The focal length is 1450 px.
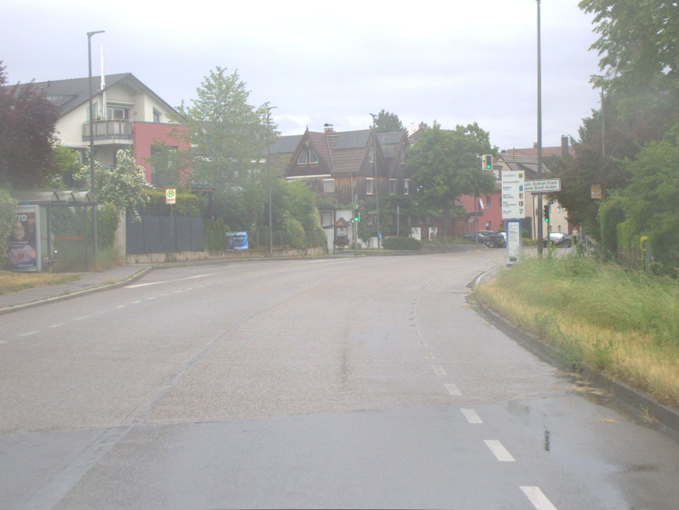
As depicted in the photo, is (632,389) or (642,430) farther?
(632,389)

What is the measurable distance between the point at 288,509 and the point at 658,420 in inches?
191

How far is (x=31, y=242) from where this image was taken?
44446mm

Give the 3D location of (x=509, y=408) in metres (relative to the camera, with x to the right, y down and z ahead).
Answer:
(1.55, 1.38, 13.26)

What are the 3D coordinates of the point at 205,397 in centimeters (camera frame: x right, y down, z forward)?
(-124, 130, 1341)

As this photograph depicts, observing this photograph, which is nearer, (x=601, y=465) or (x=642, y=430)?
(x=601, y=465)

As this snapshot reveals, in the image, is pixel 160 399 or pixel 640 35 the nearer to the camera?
pixel 160 399

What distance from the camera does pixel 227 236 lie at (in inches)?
2939

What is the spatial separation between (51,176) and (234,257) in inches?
874

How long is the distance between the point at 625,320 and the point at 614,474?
32.6ft

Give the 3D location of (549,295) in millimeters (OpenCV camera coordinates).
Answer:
(3708, 713, 25738)

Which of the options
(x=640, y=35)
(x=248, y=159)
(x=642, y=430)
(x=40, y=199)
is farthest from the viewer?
(x=248, y=159)

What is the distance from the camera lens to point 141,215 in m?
59.9

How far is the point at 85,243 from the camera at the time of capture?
5131 centimetres

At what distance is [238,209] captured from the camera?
78454 mm

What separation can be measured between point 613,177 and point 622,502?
56.5 m

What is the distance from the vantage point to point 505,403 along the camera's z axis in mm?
13483

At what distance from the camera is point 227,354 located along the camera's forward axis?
59.6 feet

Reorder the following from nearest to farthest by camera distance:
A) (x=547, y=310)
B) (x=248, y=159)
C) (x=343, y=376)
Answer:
(x=343, y=376), (x=547, y=310), (x=248, y=159)

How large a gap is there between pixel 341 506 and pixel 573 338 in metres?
10.0

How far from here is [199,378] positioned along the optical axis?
595 inches

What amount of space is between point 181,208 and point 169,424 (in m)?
55.2

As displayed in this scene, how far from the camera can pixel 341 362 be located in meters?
17.3
